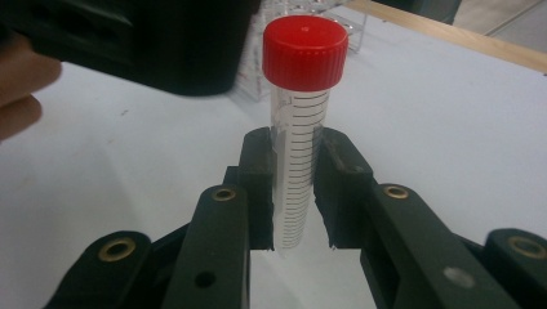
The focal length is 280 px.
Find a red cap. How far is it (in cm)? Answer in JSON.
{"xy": [305, 39], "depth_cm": 5.6}
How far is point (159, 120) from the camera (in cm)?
26.8
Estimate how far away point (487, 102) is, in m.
0.27
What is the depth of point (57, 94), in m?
0.30
